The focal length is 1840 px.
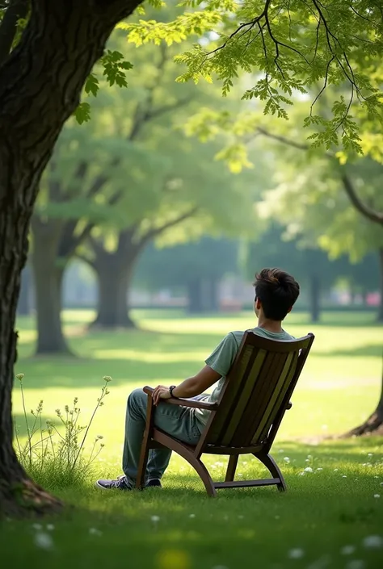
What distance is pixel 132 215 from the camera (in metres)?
69.8

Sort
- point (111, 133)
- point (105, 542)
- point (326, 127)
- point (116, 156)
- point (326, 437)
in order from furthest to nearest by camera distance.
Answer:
point (111, 133) > point (116, 156) > point (326, 437) > point (326, 127) > point (105, 542)

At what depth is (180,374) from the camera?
44.0 meters

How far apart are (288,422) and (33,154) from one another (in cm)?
1920

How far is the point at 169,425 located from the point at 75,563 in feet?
16.4

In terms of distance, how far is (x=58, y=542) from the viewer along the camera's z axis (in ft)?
26.3

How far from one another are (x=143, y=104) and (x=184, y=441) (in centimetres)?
5154

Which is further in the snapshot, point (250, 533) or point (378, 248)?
point (378, 248)

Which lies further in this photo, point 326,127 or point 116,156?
point 116,156

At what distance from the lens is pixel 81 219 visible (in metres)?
58.5

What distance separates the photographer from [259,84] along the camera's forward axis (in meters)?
14.9

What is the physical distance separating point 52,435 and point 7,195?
43.5ft

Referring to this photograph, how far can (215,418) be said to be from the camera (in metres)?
11.7

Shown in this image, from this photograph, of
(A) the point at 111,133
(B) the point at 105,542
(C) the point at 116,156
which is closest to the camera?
(B) the point at 105,542

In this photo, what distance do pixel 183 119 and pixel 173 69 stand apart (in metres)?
5.93

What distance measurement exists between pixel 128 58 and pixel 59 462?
4558cm

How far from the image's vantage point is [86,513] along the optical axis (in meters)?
9.63

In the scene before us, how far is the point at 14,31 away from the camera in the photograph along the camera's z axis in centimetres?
1191

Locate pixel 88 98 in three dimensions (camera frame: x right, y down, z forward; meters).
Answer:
(-2.86, -5.17, 51.12)

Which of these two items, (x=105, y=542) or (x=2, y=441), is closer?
(x=105, y=542)

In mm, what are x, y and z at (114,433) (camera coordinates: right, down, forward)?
(-1020, 1976, 24312)

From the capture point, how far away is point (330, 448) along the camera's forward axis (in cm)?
2144

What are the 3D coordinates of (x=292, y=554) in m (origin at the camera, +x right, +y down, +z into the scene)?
(0.42, 1.13, 7.65)
